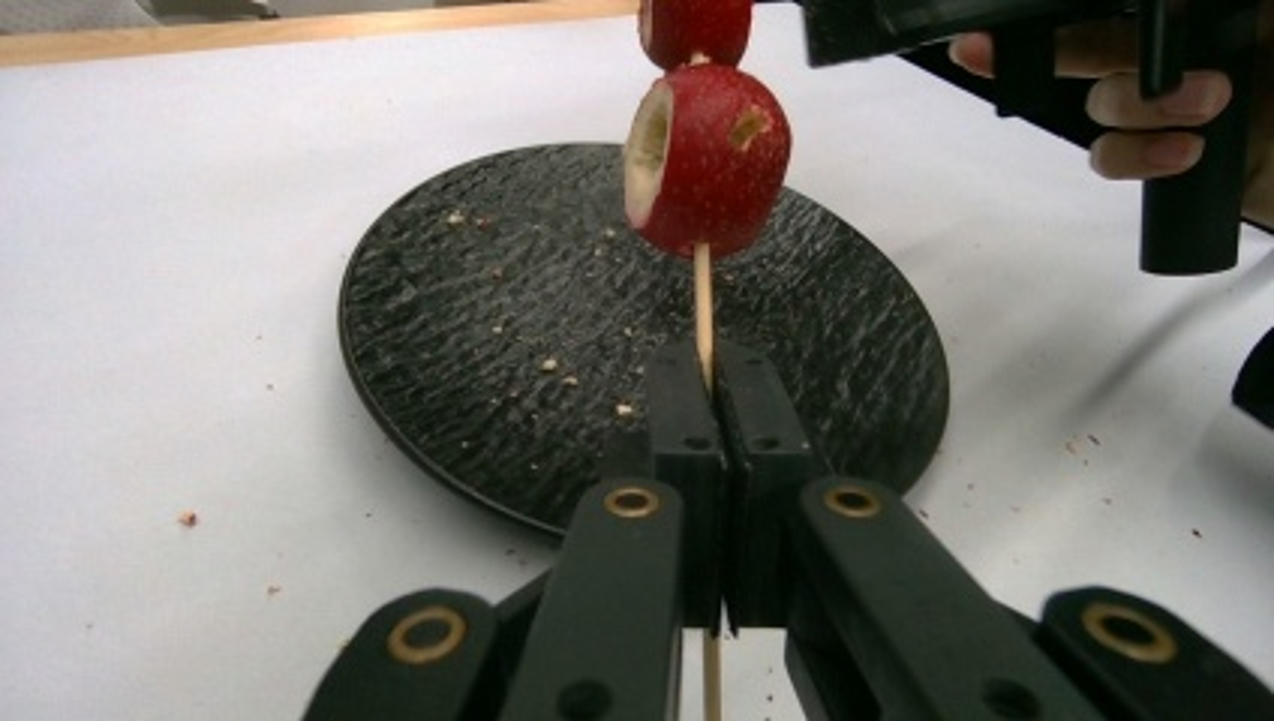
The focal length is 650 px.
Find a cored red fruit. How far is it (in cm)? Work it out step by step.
Location: (710, 139)
Edges: (707, 67), (707, 241)
Apparent size = 241 − 67 = 174 px
Physical size ≈ 2.6 cm
Distance from the camera = focal length × physical size / apparent size = 650 × 2.6 / 174 = 9.7 cm
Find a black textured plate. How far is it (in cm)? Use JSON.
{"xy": [515, 304], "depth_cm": 23.1}
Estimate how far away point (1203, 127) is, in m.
0.209
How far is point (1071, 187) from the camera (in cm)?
40.9
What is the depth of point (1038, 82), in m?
0.207
